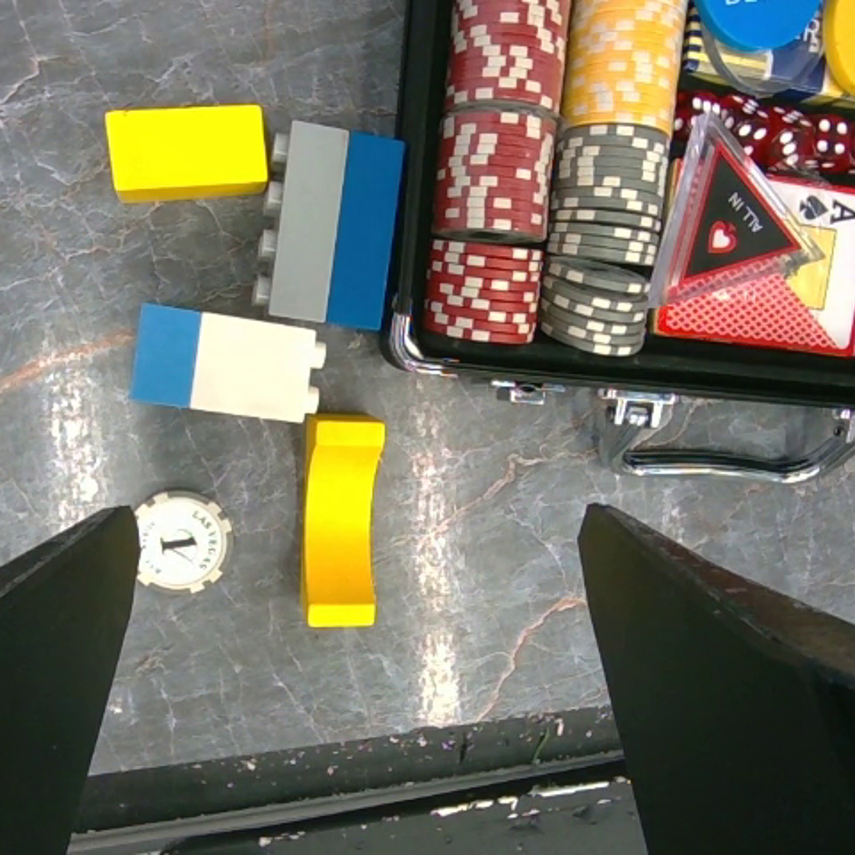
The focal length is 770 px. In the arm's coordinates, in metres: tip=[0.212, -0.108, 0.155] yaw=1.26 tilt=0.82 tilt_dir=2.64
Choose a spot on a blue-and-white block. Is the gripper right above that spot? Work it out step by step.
Blue-and-white block: at (221, 364)
Going straight down, the gripper lands at: (284, 450)
Gap right in the image: about -0.023 m
Gap up in the image: about 0.033 m
Image right, in the arm's axes = (cos(yaw), sin(yaw)) = (cos(1.26), sin(1.26)) = (0.306, 0.952)
Image up, in the arm's axes = (-sin(yaw), cos(yaw)) = (-0.952, 0.306)
Move = gap right * image right + gap up * image up = -0.023 * (0.306, 0.952) + 0.033 * (-0.952, 0.306) = (-0.038, -0.012) m
Target = tip + move = (0.212, -0.108) + (-0.038, -0.012) = (0.174, -0.120) m
Distance to move = sqrt((-0.038)^2 + (-0.012)^2) = 0.040 m
Lined up (within 0.02 m)? 0.040 >= 0.02, so no
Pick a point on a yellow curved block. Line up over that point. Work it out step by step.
Yellow curved block: at (342, 453)
Going straight down, the gripper lands at: (284, 450)
Gap right in the image: about 0.019 m
Gap up in the image: about 0.000 m
Image right, in the arm's axes = (cos(yaw), sin(yaw)) = (cos(1.26), sin(1.26)) = (0.306, 0.952)
Image up, in the arm's axes = (-sin(yaw), cos(yaw)) = (-0.952, 0.306)
Move = gap right * image right + gap up * image up = 0.019 * (0.306, 0.952) + 0.000 * (-0.952, 0.306) = (0.006, 0.018) m
Target = tip + move = (0.212, -0.108) + (0.006, 0.018) = (0.218, -0.090) m
Distance to move = sqrt(0.006^2 + 0.018^2) = 0.019 m
Lined up before moving (within 0.02 m)? 0.019 < 0.02, so yes
